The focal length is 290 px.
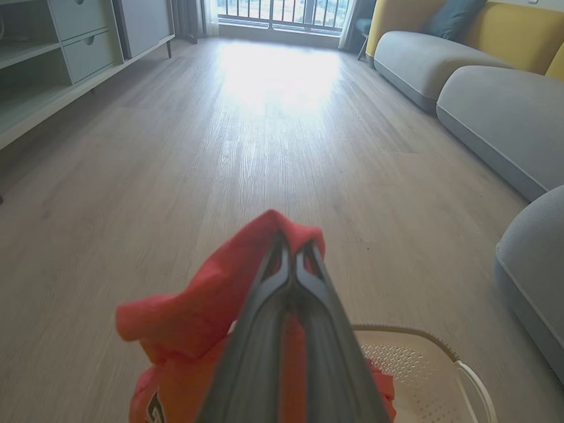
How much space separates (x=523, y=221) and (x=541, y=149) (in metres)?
0.60

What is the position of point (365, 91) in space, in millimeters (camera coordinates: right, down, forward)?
(613, -894, 2066)

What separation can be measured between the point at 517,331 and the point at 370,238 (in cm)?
41.9

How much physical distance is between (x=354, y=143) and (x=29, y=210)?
49.19 inches

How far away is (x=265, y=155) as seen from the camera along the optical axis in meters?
1.22

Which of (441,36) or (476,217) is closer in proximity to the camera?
(476,217)

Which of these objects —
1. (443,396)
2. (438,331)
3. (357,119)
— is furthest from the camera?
(357,119)

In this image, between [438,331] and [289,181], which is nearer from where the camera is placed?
[438,331]

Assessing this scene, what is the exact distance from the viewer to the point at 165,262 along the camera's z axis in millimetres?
755

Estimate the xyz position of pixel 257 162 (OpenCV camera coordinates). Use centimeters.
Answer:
(-10.0, -19.9, 116.4)

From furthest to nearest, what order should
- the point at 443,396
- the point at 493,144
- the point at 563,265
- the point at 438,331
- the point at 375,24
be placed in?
the point at 375,24
the point at 493,144
the point at 438,331
the point at 563,265
the point at 443,396

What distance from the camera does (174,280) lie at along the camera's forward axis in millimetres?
714

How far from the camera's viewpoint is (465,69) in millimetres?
1412

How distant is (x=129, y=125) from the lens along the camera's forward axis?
1.34 metres

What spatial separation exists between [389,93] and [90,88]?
1849 millimetres

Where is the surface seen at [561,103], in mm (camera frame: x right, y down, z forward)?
(1056, -408, 973)

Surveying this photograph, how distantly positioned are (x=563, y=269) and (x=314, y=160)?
880 mm

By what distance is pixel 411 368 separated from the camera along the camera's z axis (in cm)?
50.1

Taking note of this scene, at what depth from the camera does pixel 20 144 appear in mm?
1152

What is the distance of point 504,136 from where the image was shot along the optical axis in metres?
1.11

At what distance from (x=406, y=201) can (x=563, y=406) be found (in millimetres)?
671

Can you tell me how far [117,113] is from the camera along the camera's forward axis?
143.6cm

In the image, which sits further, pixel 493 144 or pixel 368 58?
pixel 368 58
